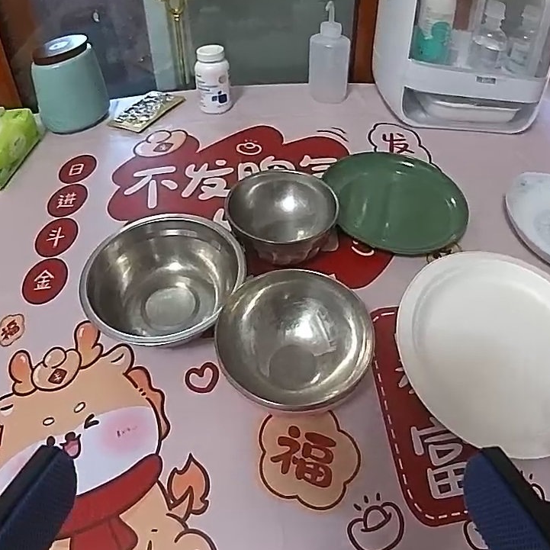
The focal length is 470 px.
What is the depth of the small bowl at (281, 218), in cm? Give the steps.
Actual span ≈ 10.9 cm
Edges: (226, 209), (335, 225)
Span in pixels = √((335 - 226)² + (225 - 209)²) = 110 px
Distance = focal length × actual span / span in pixels = 470 × 10.9 / 110 = 46.6 cm
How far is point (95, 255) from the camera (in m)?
0.43
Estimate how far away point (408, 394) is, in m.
0.40
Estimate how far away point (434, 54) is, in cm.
55.0
